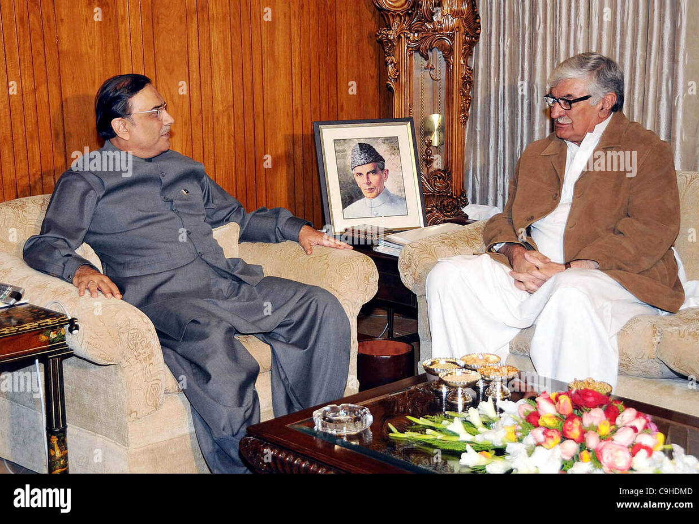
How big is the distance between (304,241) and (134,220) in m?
0.62

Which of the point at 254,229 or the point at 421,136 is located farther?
the point at 421,136

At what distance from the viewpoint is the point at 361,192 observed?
358 centimetres

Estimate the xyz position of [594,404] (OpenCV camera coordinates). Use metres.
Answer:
(0.50, 0.29, 1.55)

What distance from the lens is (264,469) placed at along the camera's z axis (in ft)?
5.83

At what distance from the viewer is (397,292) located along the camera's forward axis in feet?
10.7

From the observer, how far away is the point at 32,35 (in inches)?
114

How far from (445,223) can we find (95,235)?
4.94 feet

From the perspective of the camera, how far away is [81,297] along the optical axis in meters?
2.20

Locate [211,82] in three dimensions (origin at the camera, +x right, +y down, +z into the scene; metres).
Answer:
(-0.63, -0.82, 3.49)

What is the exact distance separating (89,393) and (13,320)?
0.39 meters

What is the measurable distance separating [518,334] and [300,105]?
176cm

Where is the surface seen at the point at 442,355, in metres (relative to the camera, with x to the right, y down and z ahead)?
(0.35, 0.35, 2.85)

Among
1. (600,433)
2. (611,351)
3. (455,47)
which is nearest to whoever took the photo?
(600,433)

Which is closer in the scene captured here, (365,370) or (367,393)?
(367,393)

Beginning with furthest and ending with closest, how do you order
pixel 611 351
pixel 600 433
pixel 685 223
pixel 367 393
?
pixel 685 223
pixel 611 351
pixel 367 393
pixel 600 433

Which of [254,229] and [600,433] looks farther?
[254,229]

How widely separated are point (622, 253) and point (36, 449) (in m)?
2.06

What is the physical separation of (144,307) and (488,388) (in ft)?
3.84

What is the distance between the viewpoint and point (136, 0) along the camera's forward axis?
10.4ft

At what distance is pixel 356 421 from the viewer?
5.88 ft

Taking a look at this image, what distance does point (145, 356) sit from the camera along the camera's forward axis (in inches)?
85.4

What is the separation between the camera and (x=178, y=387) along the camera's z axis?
91.2 inches
